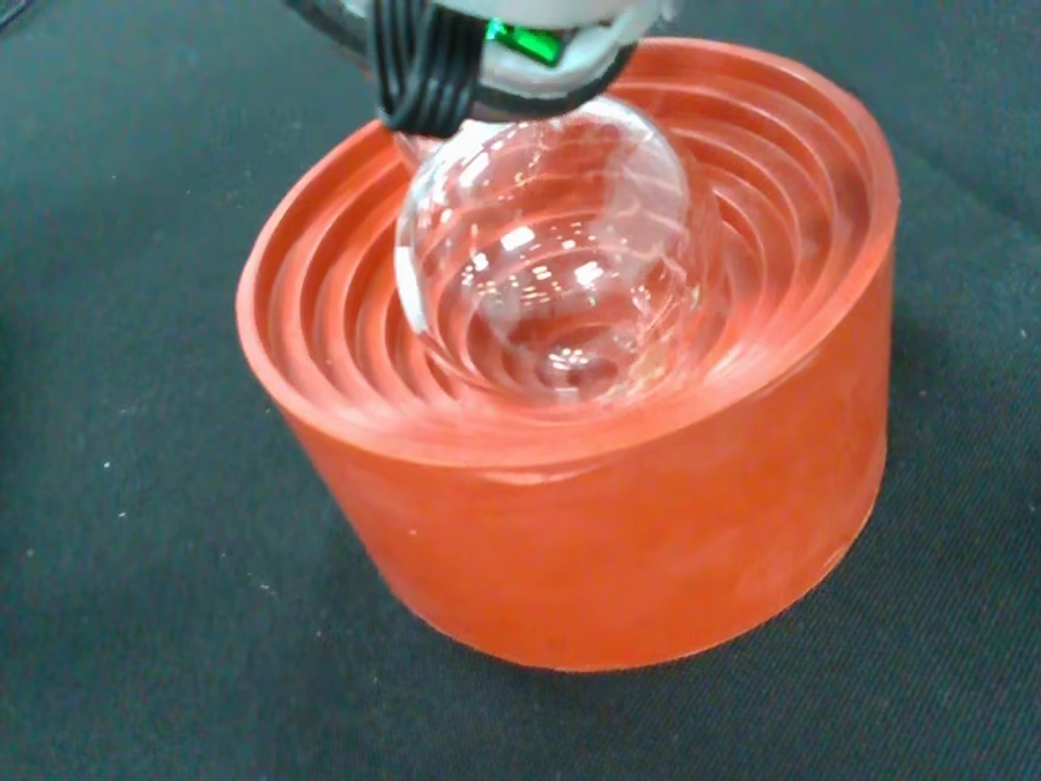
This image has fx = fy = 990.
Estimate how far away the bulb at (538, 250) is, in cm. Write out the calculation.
True span ≈ 4.1 cm
Edge pixels: (396, 250), (682, 250)
Apparent span = 682 − 396 = 286 px
Depth = focal length × true span / apparent span = 990 × 4.1 / 286 = 14.2 cm
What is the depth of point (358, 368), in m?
0.146
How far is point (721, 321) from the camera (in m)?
0.141
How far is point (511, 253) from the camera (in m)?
0.143
